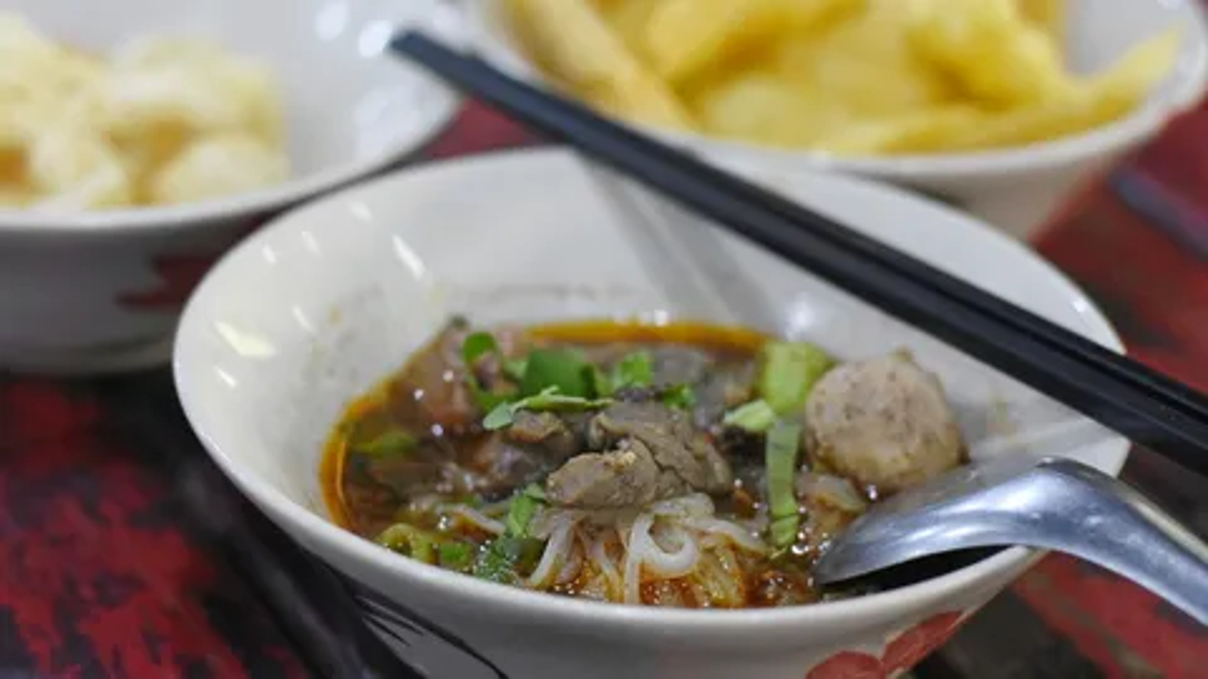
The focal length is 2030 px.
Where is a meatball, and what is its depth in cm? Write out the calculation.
Position in the image: (882, 423)
Edges: (806, 403), (962, 446)
Size in pixels = √((962 − 806)² + (446 − 403)²) = 162 px
True size ≈ 2.7 cm
Depth = focal length × true size / size in pixels = 2030 × 2.7 / 162 = 33.8 cm
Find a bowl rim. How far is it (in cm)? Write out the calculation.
Position in the image: (580, 607)
Edges: (187, 418), (1116, 471)
Size in pixels = √((1116 − 187)² + (471 − 418)²) = 931 px
True size ≈ 13.1 cm
Depth = focal length × true size / size in pixels = 2030 × 13.1 / 931 = 28.6 cm
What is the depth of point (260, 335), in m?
0.351
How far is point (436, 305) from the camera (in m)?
0.394
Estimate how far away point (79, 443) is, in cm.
39.1
